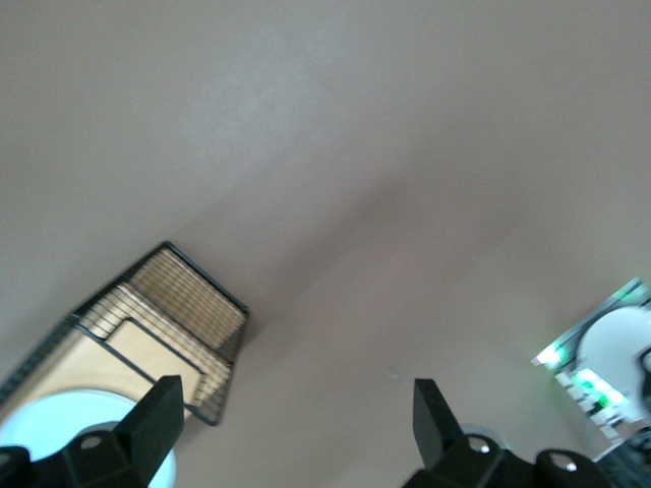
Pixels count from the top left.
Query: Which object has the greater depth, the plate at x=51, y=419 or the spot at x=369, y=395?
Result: The spot at x=369, y=395, by depth.
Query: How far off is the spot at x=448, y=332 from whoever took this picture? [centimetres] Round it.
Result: 63 cm, roughly.
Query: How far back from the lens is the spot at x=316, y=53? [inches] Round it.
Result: It's roughly 20 in from the lens.
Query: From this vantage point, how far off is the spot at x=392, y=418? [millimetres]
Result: Roughly 664 mm from the viewpoint.
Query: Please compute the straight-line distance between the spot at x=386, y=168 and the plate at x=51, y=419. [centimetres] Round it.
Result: Somewhere around 50 cm.
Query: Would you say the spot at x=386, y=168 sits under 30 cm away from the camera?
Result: nope
